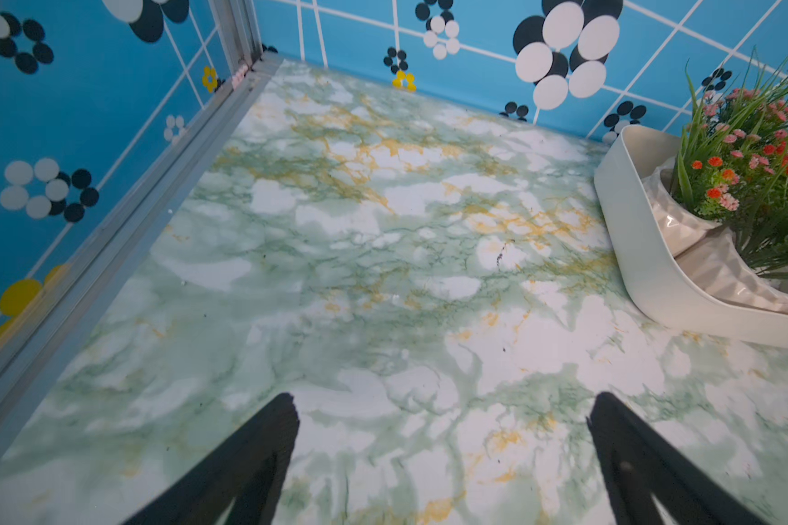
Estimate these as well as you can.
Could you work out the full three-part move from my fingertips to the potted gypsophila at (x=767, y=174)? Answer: The potted gypsophila at (x=767, y=174) is 32.4 centimetres to the right, 0.4 centimetres up and 22.9 centimetres forward.
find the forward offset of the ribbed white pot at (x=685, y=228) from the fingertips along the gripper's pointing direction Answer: About 23.9 centimetres.
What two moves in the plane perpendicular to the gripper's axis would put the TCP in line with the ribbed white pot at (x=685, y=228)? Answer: To line the gripper up with the ribbed white pot at (x=685, y=228) in its own frame, it should move 27.2 centimetres to the right and 5.6 centimetres down.
